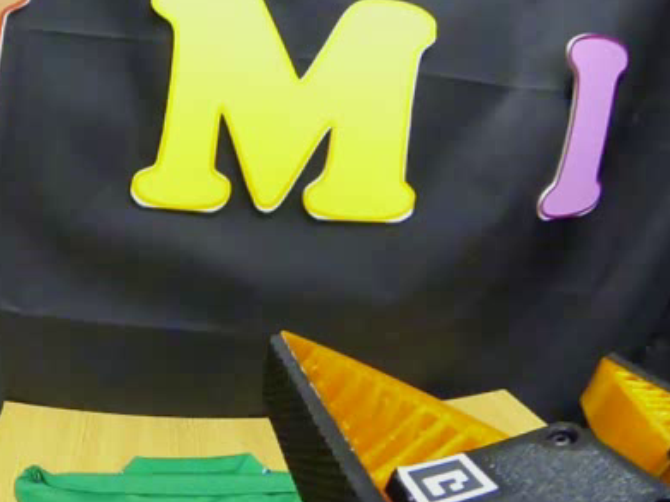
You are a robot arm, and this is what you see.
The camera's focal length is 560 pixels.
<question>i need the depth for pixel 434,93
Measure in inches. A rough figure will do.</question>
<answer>Maybe 25 in.</answer>
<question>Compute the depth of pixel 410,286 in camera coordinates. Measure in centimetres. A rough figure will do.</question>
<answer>About 73 cm.</answer>
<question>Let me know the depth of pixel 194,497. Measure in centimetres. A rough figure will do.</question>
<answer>56 cm, roughly.</answer>
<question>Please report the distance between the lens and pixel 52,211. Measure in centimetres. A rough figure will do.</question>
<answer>The camera is 55 cm from pixel 52,211.</answer>
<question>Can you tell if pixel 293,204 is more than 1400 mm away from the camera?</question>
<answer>No</answer>
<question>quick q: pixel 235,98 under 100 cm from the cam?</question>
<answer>Yes</answer>
